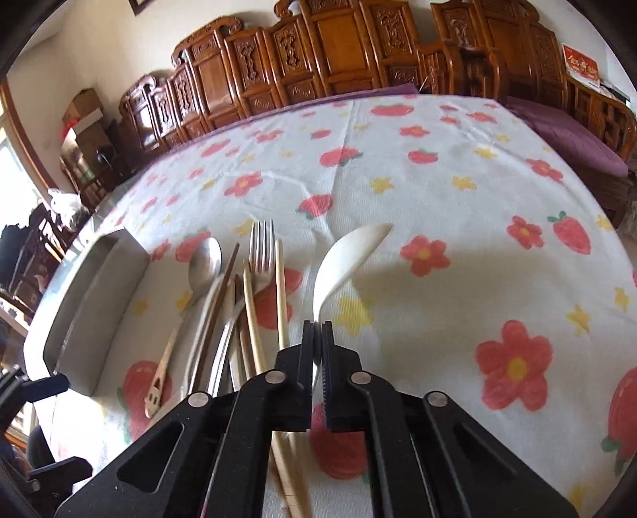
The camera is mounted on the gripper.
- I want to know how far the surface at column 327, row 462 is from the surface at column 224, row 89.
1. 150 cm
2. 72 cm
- 1. 150 cm
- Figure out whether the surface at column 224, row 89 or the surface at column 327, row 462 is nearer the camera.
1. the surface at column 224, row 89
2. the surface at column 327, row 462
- 2. the surface at column 327, row 462
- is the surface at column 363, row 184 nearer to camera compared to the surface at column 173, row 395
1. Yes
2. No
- 2. No
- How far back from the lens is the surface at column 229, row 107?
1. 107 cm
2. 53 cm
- 1. 107 cm
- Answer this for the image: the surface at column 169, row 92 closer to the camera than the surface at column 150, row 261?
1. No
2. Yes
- 1. No
